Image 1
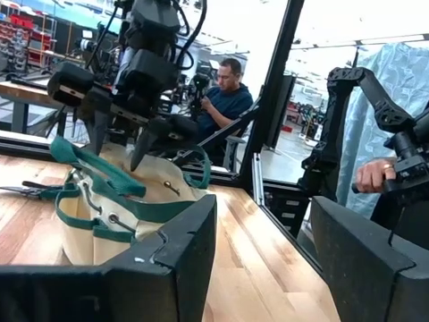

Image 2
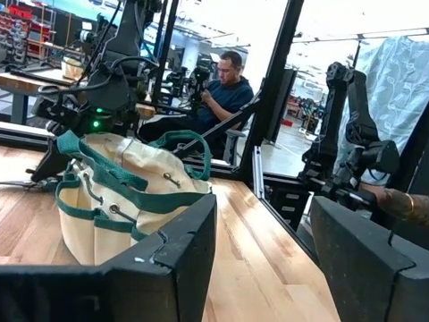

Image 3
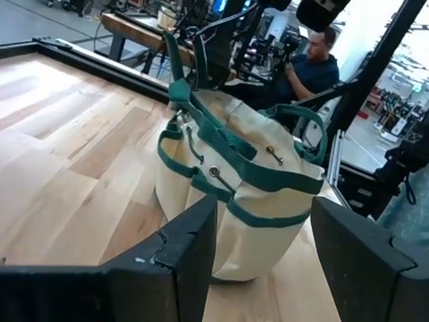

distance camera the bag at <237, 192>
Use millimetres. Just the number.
240
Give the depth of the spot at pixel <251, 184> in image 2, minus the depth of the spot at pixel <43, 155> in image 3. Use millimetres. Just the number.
452
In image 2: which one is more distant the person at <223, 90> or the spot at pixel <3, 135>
person at <223, 90>
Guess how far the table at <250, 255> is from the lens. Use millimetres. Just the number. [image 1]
494
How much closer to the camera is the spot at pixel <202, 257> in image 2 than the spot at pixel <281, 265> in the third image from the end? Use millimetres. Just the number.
403
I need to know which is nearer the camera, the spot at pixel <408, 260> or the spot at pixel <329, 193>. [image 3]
spot at pixel <408, 260>
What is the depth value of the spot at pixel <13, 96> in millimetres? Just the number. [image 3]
432
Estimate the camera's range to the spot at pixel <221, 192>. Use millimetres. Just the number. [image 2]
701
